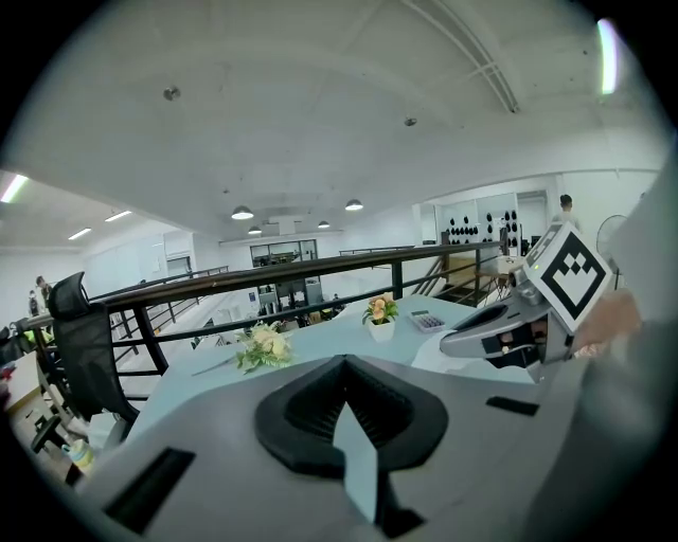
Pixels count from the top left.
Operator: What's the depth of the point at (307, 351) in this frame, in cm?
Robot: Its depth is about 45.7 centimetres.
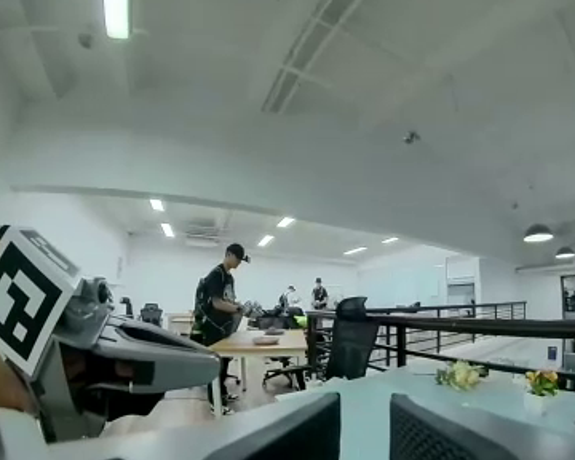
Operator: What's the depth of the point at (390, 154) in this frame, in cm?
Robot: Its depth is about 342.7 centimetres.
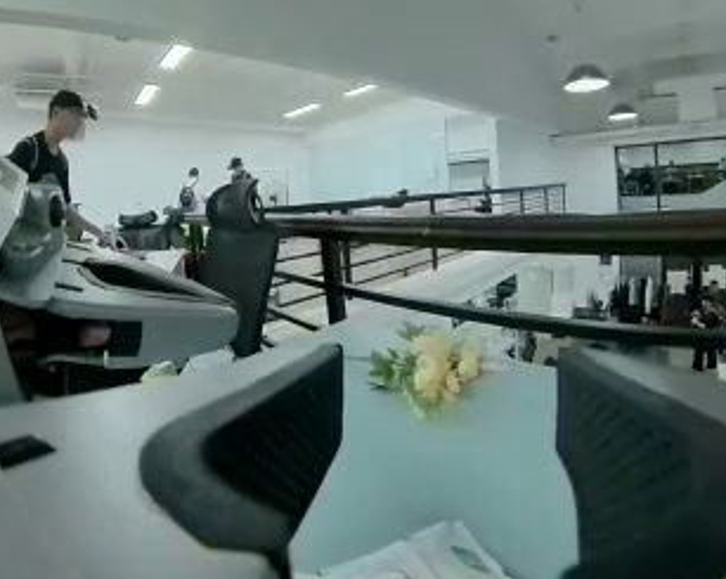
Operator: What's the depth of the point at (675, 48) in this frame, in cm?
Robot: Its depth is about 295.4 centimetres.
